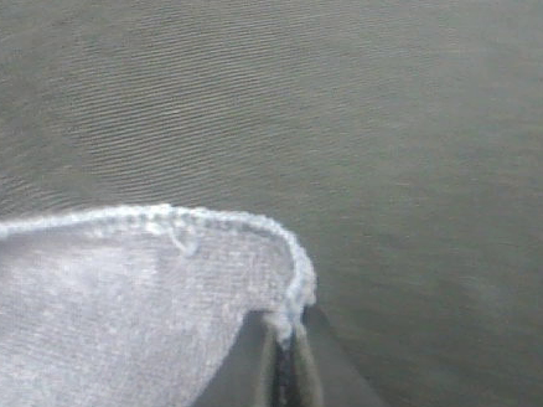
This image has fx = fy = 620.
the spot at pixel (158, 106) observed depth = 8 in
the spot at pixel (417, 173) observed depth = 9 in
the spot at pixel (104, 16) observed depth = 9 in
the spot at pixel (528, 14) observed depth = 12 in
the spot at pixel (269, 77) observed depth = 9 in
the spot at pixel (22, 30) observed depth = 8 in
